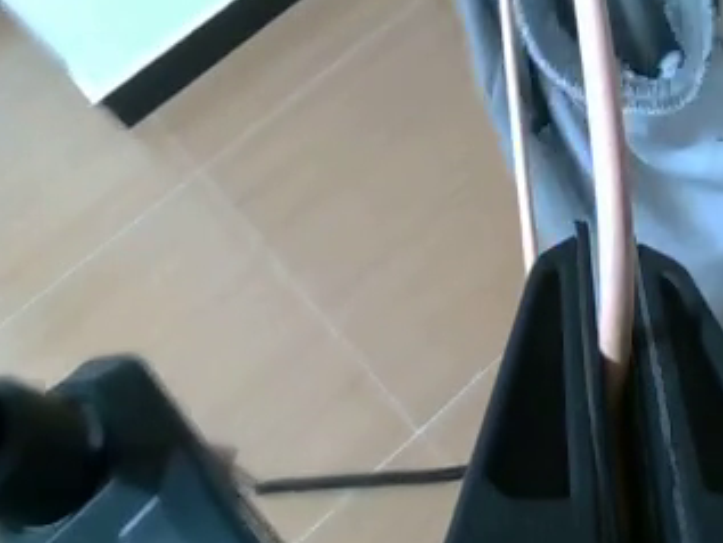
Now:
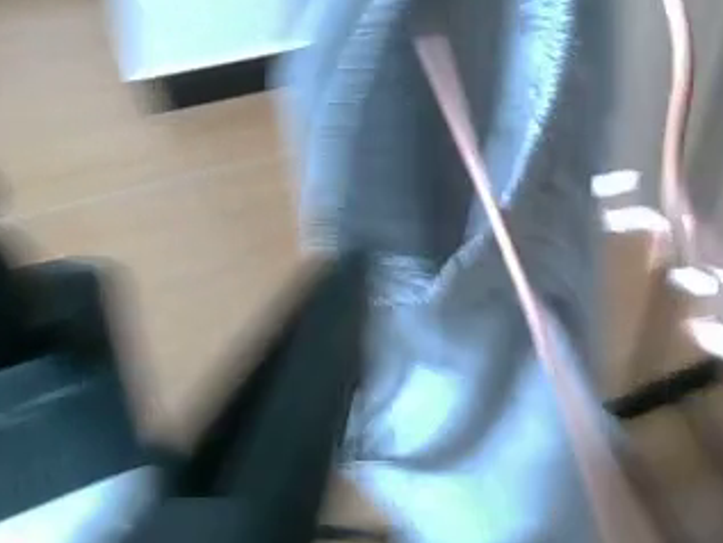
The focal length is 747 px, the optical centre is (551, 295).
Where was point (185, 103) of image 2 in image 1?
[155, 103]
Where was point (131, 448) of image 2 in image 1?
[243, 534]
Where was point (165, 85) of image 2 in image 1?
[119, 97]
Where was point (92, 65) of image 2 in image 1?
[51, 99]
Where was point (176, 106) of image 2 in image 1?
[145, 110]
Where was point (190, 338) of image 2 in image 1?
[260, 338]
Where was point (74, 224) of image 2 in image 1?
[105, 272]
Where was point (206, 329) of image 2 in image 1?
[271, 323]
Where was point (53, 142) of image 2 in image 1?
[47, 199]
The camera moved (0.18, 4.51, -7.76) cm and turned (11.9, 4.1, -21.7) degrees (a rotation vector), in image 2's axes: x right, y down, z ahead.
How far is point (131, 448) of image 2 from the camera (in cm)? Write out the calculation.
Same point in image 1: (243, 534)
Lens distortion: small
With the camera's turn undone = (243, 534) rotated by (-11.9, -4.1, 21.7) degrees = (46, 566)
Shift in y = 566 - 448 = 118 px
Pixels from centre = 566 - 295 = 271 px
Depth = (focal length · move down - pixels from centre · move ahead) / shift = (747 · 4.51 - 271 · (-7.76)) / 118 = (3368.97 - (-2102.96)) / 118 = 5471.93 / 118 = 46.4 cm
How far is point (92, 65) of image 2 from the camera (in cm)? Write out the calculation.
Same point in image 1: (51, 99)
Lens distortion: too large to triangulate
Depth by eye ≈ 187.4 cm
